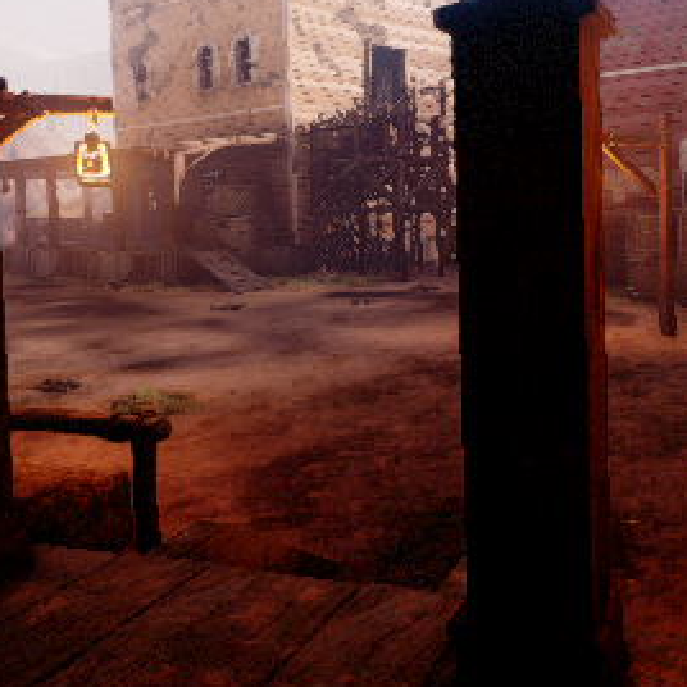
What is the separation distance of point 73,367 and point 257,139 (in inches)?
491

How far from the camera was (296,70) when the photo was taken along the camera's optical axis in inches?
931

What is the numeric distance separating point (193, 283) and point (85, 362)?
9.89 metres

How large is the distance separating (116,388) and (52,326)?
21.2ft

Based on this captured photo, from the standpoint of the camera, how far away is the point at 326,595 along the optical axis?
266 centimetres

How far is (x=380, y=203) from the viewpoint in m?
26.0

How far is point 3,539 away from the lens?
304 cm

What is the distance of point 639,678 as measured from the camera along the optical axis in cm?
209

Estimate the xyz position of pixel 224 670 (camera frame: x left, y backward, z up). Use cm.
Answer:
(28, -232, -82)

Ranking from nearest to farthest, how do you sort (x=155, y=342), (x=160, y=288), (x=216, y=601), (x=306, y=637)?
(x=306, y=637)
(x=216, y=601)
(x=155, y=342)
(x=160, y=288)

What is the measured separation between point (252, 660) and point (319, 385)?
25.6 feet

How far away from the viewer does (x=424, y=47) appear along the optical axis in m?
27.0

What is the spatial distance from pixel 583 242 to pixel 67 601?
6.47 ft

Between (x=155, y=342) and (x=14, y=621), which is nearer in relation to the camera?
(x=14, y=621)

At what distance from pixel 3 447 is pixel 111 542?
2694mm

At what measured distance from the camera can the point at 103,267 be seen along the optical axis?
24.6m

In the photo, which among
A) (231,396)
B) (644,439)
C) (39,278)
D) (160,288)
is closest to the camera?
(644,439)

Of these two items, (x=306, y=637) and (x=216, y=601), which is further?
(x=216, y=601)

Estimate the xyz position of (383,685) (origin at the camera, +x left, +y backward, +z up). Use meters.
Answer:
(-0.12, -2.17, -0.83)

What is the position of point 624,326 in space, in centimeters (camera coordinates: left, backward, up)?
(-466, -1305, 29)

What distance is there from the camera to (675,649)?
7.18ft

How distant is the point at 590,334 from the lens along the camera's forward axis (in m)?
1.85

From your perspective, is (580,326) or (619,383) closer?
(580,326)
